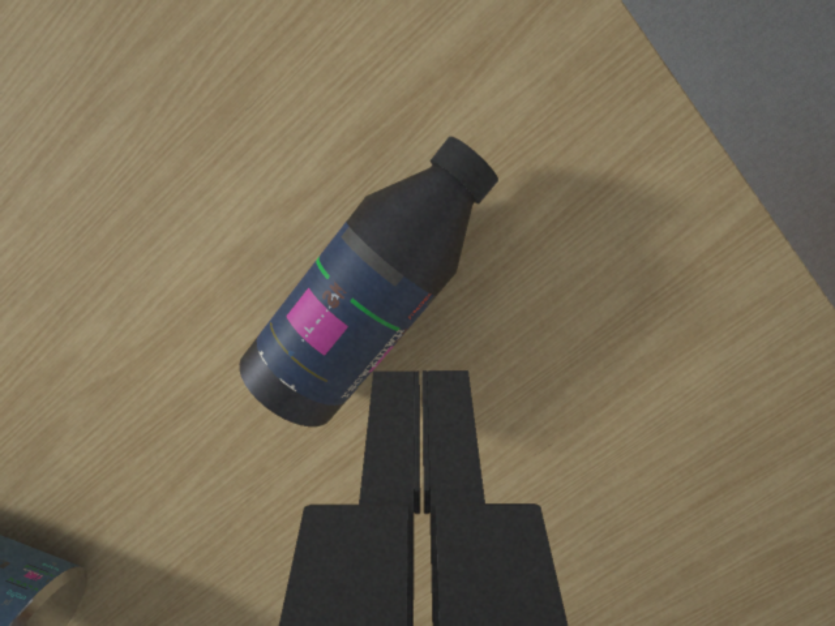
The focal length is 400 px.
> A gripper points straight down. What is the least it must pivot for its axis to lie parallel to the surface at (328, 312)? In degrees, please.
79
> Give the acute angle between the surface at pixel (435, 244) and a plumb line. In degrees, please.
53
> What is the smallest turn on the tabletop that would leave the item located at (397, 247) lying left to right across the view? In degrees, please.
50
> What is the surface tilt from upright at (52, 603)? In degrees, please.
0
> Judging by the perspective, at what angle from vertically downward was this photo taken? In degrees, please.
11
